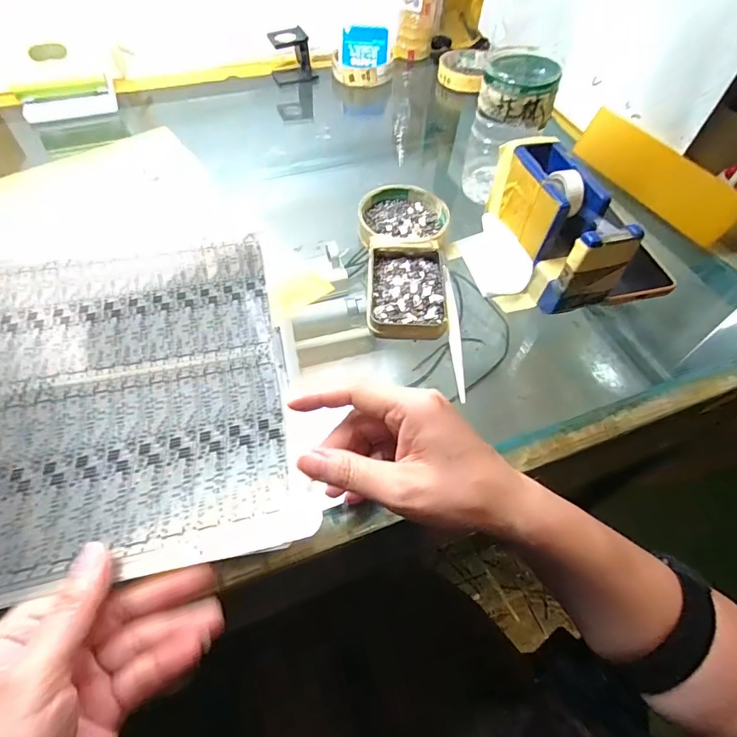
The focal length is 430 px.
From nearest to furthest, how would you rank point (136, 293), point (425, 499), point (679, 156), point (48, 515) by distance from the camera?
1. point (425, 499)
2. point (48, 515)
3. point (136, 293)
4. point (679, 156)

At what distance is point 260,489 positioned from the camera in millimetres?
248

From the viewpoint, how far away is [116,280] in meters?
0.361

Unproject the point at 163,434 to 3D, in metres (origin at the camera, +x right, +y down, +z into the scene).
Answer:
(-0.131, 0.042, 0.278)

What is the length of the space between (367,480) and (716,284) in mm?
434

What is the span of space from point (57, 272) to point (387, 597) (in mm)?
447

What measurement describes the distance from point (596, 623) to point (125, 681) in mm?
251

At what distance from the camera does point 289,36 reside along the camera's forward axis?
0.558 meters

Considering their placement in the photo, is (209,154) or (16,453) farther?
(209,154)

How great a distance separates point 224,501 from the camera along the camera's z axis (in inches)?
9.61

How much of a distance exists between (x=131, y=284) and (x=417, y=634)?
435mm

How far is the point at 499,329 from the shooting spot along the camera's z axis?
564 mm

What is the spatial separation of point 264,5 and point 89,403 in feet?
2.272

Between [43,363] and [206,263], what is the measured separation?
0.469 feet

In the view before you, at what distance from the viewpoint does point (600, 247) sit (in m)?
0.298

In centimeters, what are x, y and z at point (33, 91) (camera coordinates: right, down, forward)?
(-38.3, -31.7, 49.6)

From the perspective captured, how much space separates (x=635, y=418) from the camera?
0.311 meters

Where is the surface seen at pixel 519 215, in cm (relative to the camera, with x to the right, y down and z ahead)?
(12.6, -12.7, 36.1)

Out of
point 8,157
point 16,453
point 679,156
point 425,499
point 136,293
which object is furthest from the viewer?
point 8,157

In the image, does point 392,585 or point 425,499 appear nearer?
point 425,499

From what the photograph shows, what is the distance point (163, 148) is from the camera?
0.469 metres

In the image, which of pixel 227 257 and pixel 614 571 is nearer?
pixel 614 571

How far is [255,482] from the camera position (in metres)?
0.251
